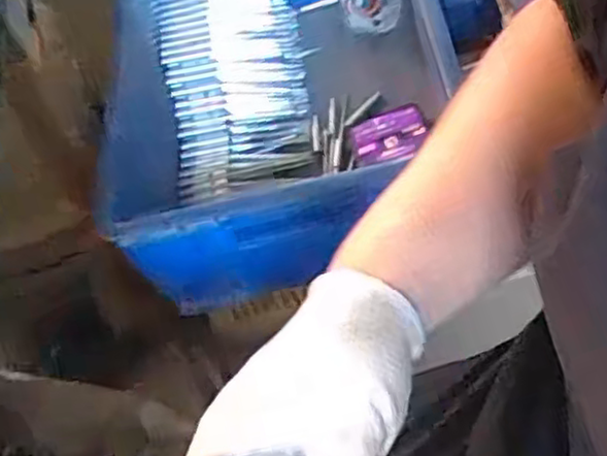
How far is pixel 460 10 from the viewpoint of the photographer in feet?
2.812

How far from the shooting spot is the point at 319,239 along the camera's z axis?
60.5 centimetres

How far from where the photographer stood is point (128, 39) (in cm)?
86.1

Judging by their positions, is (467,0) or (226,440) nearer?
(226,440)

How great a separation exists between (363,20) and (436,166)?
56.5 cm

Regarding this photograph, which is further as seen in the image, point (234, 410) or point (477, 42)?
point (477, 42)

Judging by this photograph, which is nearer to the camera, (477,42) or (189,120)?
(189,120)

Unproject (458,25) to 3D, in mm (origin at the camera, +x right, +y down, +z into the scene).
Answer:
(179, -231, 857)

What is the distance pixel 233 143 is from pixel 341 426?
571 mm

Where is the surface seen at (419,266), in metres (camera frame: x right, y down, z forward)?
(0.048, 0.016, 0.300)

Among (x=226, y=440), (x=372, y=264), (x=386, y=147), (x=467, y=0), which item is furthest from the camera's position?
(x=467, y=0)

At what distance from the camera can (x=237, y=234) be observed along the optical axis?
585mm

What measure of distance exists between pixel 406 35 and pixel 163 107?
11.21 inches

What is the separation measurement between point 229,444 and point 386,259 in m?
0.093

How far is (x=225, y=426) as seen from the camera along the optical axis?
0.866 feet

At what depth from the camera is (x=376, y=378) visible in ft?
0.849

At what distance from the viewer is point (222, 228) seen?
0.581m

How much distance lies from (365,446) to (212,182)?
0.540 meters

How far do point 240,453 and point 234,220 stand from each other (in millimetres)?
331

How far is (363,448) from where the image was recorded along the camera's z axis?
250 mm

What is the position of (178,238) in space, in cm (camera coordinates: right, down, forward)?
(-9.8, 1.0, 60.0)

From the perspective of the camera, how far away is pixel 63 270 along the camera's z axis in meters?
0.923

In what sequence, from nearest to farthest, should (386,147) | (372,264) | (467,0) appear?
(372,264), (386,147), (467,0)
